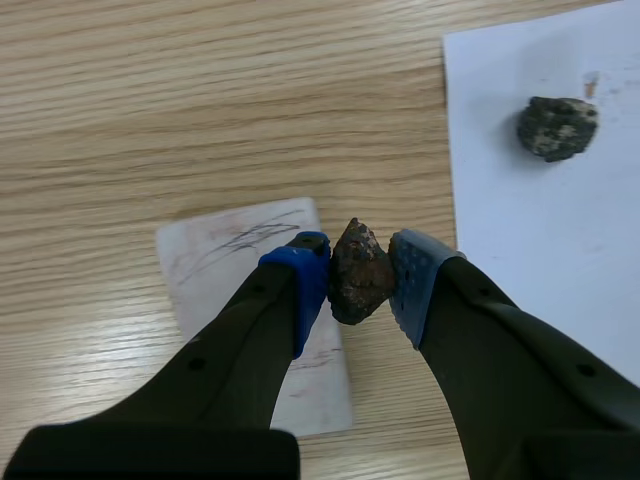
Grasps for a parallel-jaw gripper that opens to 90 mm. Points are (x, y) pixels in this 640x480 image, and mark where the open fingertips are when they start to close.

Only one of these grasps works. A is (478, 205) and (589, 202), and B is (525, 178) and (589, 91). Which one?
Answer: B

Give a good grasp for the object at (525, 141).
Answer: [[488, 129], [604, 132]]

